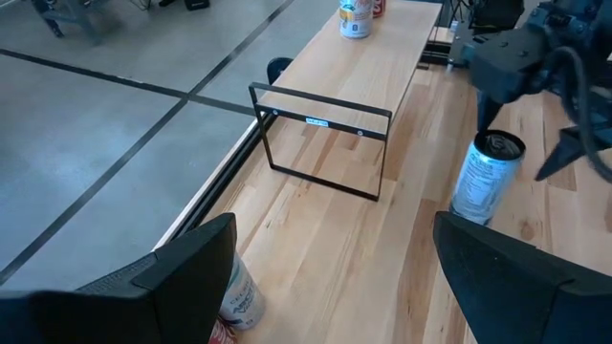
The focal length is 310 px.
Question: Along the gripper's pointing direction, how far is the fingertip plane from the white-and-blue canned beverage at pixel column 495, row 151 in metres?
Answer: 0.23 m.

Question: Is the gripper currently to the right of the white-and-blue canned beverage at pixel column 495, row 151, so that it must move left? (Y/N)
Answer: N.

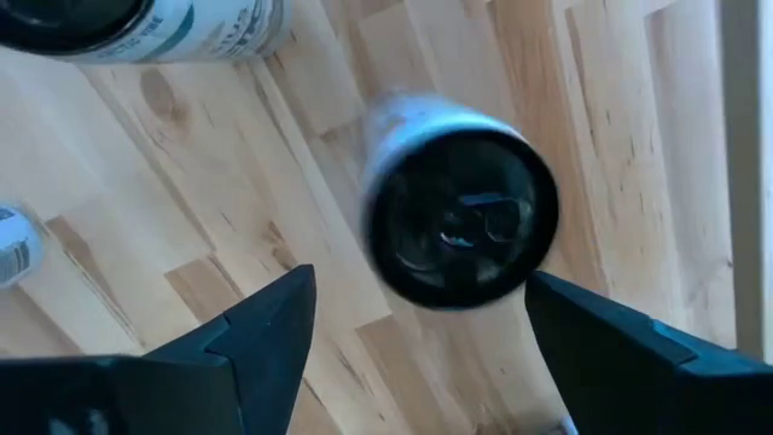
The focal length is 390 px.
Question: Along the gripper's pointing direction, how far is the fingertip plane from the white can at pixel column 19, row 239 in metres?
Answer: 0.12 m.

Question: Is the gripper currently to the right of the white can at pixel column 19, row 239, so that it must move left? (Y/N)
Answer: Y.

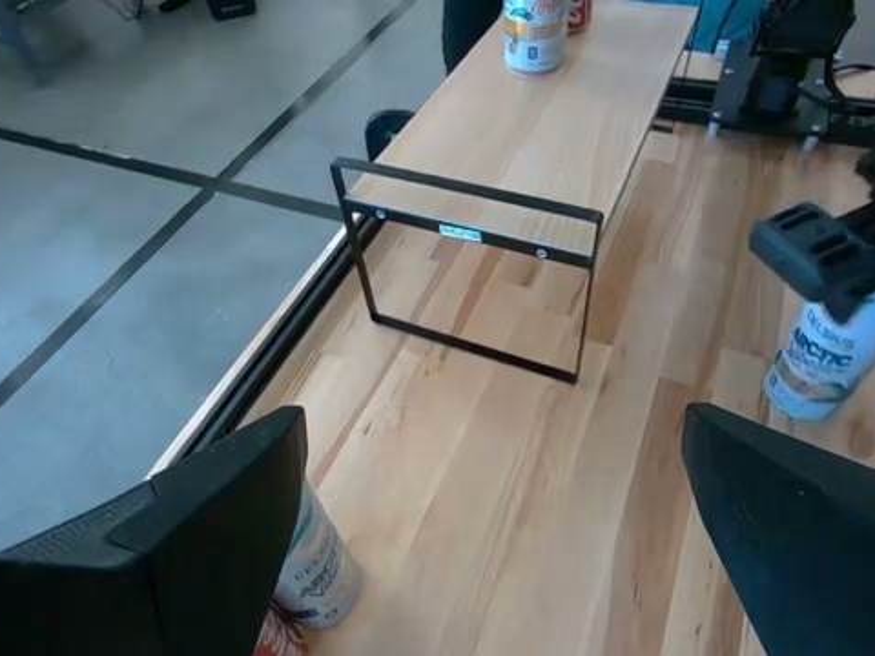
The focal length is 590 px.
Question: Along the gripper's pointing direction, how far is the fingertip plane from the white can at pixel column 833, row 352 in metres?
Answer: 0.27 m.

Question: Is the gripper currently to the right of the white can at pixel column 833, row 352, so that it must move left? (Y/N)
Answer: N.

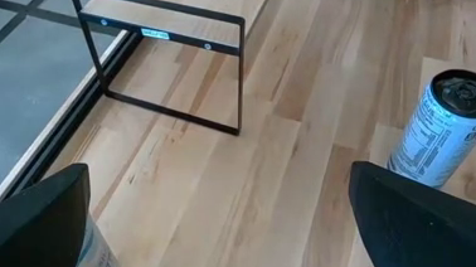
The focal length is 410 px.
Question: Along the gripper's pointing direction, how far is the fingertip plane from the can at pixel column 456, row 111 in metres?
Answer: 0.21 m.

Question: Is the gripper currently to the right of the can at pixel column 456, row 111, so that it must move left? (Y/N)
Answer: N.

